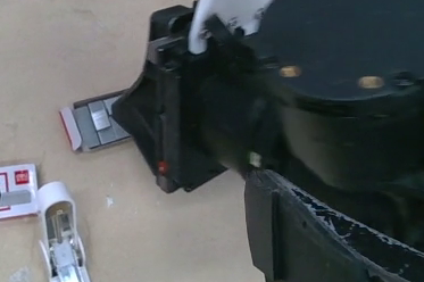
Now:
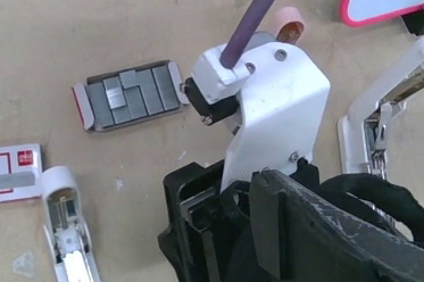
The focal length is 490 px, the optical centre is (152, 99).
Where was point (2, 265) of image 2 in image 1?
[0, 280]
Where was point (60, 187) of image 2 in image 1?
[57, 200]
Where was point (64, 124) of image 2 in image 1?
[56, 146]
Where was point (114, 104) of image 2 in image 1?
[99, 125]
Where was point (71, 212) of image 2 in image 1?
[65, 226]
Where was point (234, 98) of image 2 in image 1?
moved
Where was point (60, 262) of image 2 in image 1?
[56, 275]
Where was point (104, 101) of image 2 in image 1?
[89, 124]
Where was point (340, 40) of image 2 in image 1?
hidden
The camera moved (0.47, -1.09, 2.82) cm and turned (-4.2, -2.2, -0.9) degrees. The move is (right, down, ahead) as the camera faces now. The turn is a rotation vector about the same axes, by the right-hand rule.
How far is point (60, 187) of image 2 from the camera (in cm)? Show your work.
Same point in image 1: (57, 200)
Lens distortion: small
Without the rotation = (57, 200) rotated by (4.2, 2.2, 0.9) degrees = (76, 161)
Parallax in y = 161 - 187 = -26 px
Pixels from centre = 161 - 99 = 62 px
Depth = (focal length · move down - pixels from centre · move ahead) / parallax = (490 · (-1.09) - 62 · 2.82) / (-26) = (-534.1 - 174.84) / (-26) = -708.94 / (-26) = 27.3 cm
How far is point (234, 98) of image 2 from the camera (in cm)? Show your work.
Same point in image 1: it moved, so can't triangulate
Depth ≈ 22.1 cm
